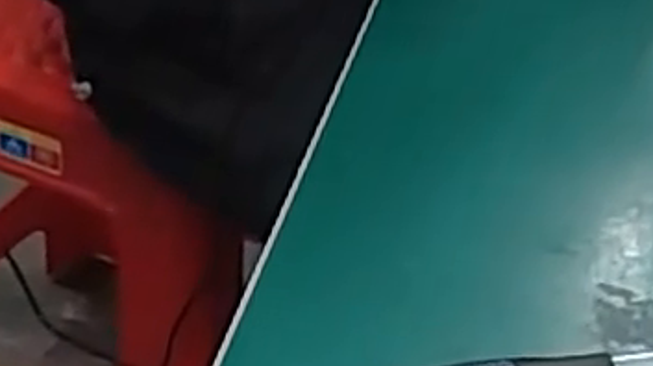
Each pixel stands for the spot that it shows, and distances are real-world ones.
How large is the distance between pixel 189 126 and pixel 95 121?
12.6cm

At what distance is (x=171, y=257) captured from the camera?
0.860m

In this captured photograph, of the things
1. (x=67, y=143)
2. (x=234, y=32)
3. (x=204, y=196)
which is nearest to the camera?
(x=234, y=32)

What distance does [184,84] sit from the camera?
73.1 cm

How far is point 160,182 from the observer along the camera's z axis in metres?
0.823

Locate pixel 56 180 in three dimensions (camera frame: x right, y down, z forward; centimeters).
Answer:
(-20.2, -0.2, 90.5)

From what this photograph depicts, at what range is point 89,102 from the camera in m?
0.828

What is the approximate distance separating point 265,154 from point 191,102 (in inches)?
2.54

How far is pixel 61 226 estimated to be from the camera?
132.6cm

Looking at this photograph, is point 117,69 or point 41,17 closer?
point 117,69

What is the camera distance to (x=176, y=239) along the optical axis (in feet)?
2.779

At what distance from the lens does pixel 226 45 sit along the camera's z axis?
70.9cm

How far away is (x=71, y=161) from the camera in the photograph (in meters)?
0.886

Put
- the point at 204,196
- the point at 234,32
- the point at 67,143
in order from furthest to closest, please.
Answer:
the point at 67,143, the point at 204,196, the point at 234,32

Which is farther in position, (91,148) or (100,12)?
(91,148)

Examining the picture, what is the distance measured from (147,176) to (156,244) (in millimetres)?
59

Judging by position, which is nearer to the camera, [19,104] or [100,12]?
[100,12]

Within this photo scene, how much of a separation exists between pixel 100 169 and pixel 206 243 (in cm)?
10.8

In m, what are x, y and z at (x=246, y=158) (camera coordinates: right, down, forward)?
(-0.047, -0.015, 0.713)

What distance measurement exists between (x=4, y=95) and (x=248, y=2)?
264 mm

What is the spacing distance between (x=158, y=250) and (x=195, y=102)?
17.7cm

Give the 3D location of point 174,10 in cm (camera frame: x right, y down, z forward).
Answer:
(-9.3, -10.6, 74.2)

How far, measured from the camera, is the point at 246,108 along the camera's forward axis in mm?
693
